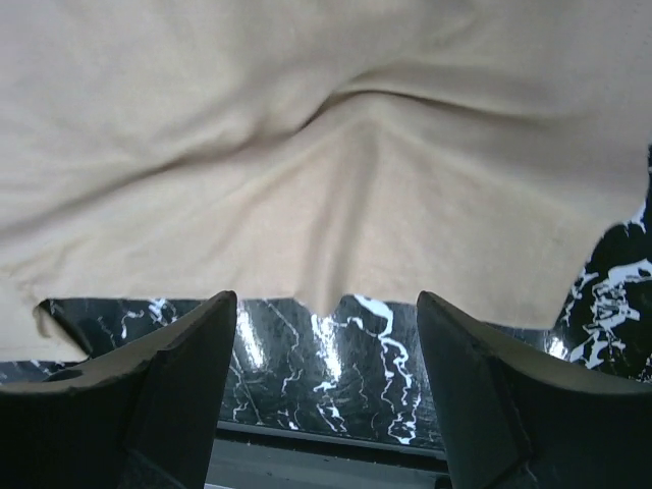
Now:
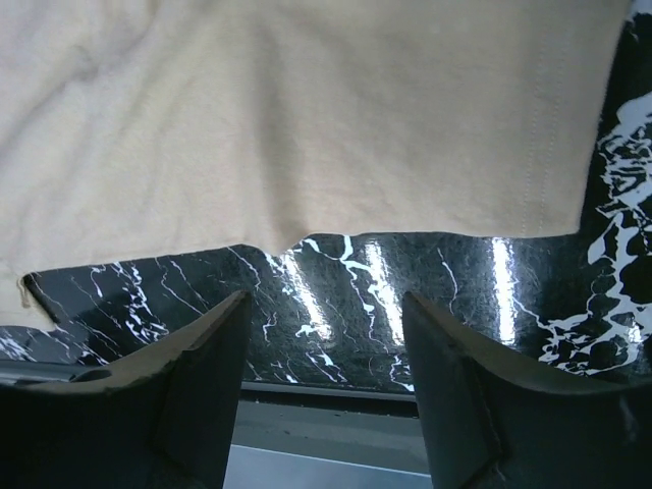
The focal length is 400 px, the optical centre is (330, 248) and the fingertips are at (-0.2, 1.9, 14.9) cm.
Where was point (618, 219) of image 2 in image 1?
[596, 335]
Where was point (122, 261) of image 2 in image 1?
[164, 303]
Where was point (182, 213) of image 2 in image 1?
[245, 266]
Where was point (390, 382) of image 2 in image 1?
[386, 435]
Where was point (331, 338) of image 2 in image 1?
[346, 395]
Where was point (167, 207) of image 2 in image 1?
[232, 259]
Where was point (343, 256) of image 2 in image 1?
[382, 333]
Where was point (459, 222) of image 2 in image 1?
[470, 307]
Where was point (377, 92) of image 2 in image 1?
[441, 208]
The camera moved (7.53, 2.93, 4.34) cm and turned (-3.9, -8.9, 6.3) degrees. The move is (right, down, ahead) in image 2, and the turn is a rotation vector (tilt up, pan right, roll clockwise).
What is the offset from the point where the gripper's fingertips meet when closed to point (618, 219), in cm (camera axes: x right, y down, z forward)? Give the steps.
In image 1: (596, 335)
Lens distortion: small
With the camera's turn undone = (596, 335) rotated by (3.9, 8.9, -6.3) degrees = (701, 280)
Disparity in x = 701 − 618 = 83 px
Pixels from centre = 701 − 330 = 371 px
Depth = (focal length × move right − pixels from centre × move ahead) ÷ disparity = (400 × 7.53 − 371 × 4.34) ÷ 83 = (3012 − 1610.14) ÷ 83 = 1401.86 ÷ 83 = 16.9 cm
Right of the camera ≈ 12.4 cm
Down from the camera ≈ -1.3 cm
Offset = (right, down, depth) − fingertips = (12.4, -1.3, 16.9) − (-0.2, 1.9, 14.9) = (12.6, -3.2, 2.0) cm
Between the fingers? no
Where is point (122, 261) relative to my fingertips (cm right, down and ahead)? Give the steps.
In image 1: (164, 303)
Lens distortion: small
With the camera's turn undone = (164, 303) rotated by (3.9, 8.9, -6.3) degrees = (239, 287)
Disparity in x = 239 − 122 = 117 px
Pixels from centre = 239 − 330 = -91 px
Depth = (focal length × move right − pixels from centre × move ahead) ÷ disparity = (400 × 7.53 − (-91) × 4.34) ÷ 117 = (3012 − (-394.94)) ÷ 117 = 3406.94 ÷ 117 = 29.1 cm
Right of the camera = (x − centre x) × depth ÷ focal length = (122 − 330) × 29.1 ÷ 400 = -15.1 cm
Down from the camera = (y − centre y) × depth ÷ focal length = (261 − 248) × 29.1 ÷ 400 = 0.9 cm
Offset = (right, down, depth) − fingertips = (-15.1, 0.9, 29.1) − (-0.2, 1.9, 14.9) = (-14.9, -1.0, 14.2) cm
Between the fingers? no
